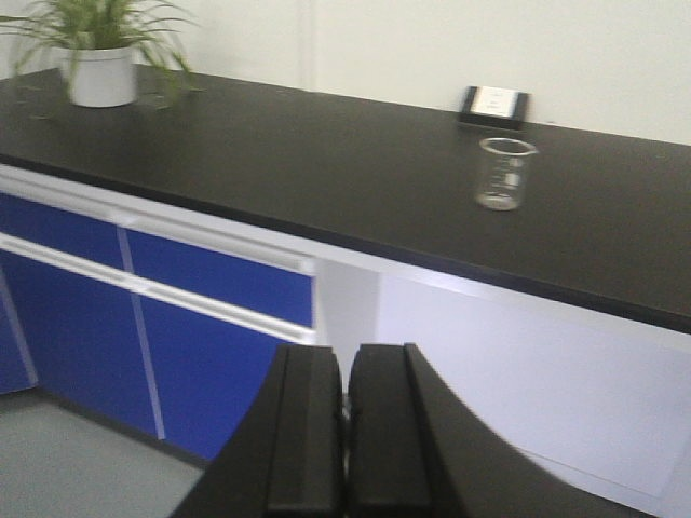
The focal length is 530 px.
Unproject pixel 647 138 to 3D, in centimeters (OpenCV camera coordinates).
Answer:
(68.4, -23.3, 121.5)

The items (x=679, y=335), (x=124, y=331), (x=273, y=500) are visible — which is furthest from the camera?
(x=124, y=331)

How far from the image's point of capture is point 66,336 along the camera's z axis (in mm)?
1203

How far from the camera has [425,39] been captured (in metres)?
1.306

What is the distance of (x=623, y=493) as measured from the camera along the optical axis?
1.263m

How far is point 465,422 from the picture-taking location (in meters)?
0.085

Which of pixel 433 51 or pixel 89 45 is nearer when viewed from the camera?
pixel 89 45

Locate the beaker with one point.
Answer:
(505, 174)

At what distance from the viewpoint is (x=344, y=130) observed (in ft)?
3.870

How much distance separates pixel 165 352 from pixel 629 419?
997 mm

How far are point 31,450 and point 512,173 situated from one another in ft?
4.290

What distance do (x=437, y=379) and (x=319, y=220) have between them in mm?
695

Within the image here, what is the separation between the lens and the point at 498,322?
1.183m

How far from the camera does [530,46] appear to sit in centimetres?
122.7

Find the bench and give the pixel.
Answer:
(323,162)

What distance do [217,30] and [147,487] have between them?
1202mm

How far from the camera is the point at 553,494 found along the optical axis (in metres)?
0.068

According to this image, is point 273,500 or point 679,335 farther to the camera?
point 679,335

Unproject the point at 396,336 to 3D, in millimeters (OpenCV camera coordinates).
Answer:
(127, 232, 1300)
